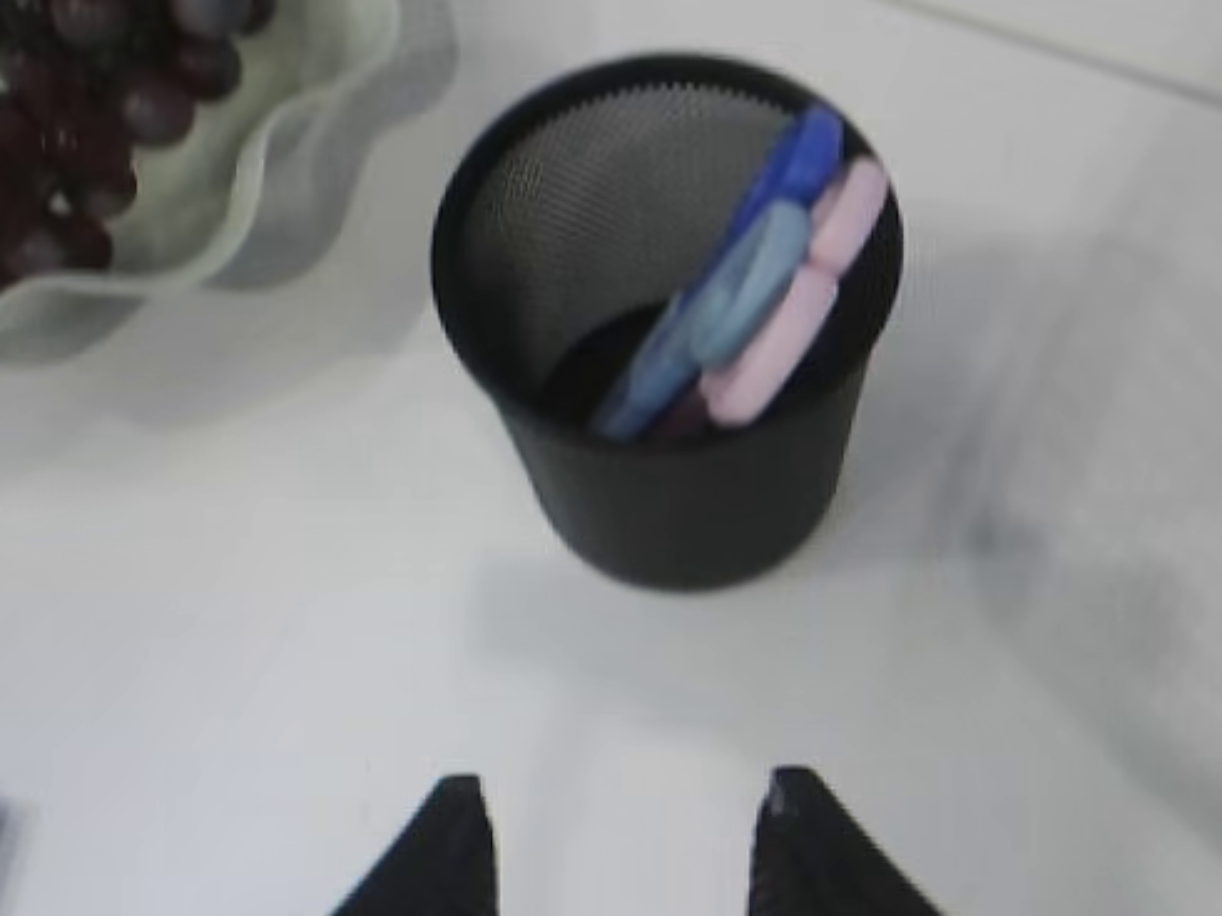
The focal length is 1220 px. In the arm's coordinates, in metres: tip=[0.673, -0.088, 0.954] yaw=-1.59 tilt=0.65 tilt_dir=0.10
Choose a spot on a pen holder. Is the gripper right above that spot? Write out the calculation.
Pen holder: pixel (670, 327)
Going straight down, the gripper lands at: (664, 815)
Offset right in the image ≈ 0.004 m
Offset up in the image ≈ 0.095 m
Image right, in the arm's axes = (cos(yaw), sin(yaw)) = (cos(-1.59), sin(-1.59)) = (-0.019, -1.000)
Image up, in the arm's axes = (-sin(yaw), cos(yaw)) = (1.000, -0.019)
Move = offset right × image right + offset up × image up = 0.004 × (-0.019, -1.000) + 0.095 × (1.000, -0.019) = (0.095, -0.006) m
New position = tip + move = (0.673, -0.088) + (0.095, -0.006) = (0.768, -0.094) m
Length of the move = √(0.095² + (-0.006)²) = 0.095 m
Lined up (within 0.02 m)? 0.095 ≥ 0.02, so no
